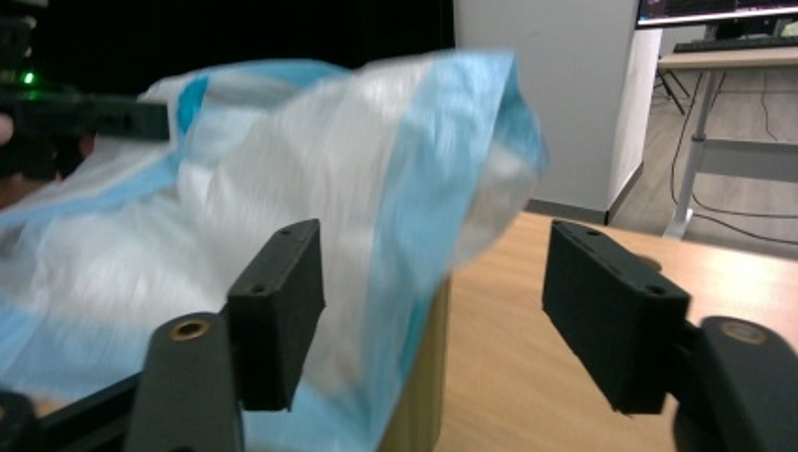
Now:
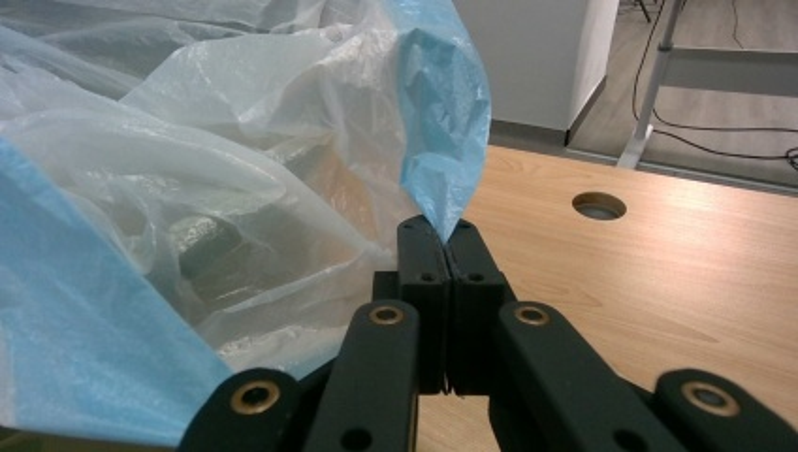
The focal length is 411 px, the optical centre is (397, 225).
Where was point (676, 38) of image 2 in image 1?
[710, 130]
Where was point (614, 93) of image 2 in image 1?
[652, 178]
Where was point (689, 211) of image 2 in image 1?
[719, 272]
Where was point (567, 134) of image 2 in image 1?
[606, 215]
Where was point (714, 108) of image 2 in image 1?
[755, 195]
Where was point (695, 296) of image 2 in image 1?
hidden
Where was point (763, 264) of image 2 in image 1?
[785, 315]
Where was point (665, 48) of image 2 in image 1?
[698, 138]
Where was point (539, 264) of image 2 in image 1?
hidden
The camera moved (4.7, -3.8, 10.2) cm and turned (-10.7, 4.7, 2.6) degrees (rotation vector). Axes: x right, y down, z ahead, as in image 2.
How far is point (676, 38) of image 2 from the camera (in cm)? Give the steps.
In image 1: (710, 130)
Lens distortion: small
Without the rotation = (710, 130) rotated by (10.7, -4.7, -2.6) degrees = (671, 39)
Shift in x = 671 - 676 = -5 px, too small to triangulate
Depth ≈ 278.7 cm
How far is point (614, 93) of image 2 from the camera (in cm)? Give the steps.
In image 1: (652, 178)
Lens distortion: small
Without the rotation = (652, 178) rotated by (10.7, -4.7, -2.6) degrees = (613, 91)
Shift in y = 91 - 93 = -2 px, too small to triangulate
Depth ≈ 215.3 cm
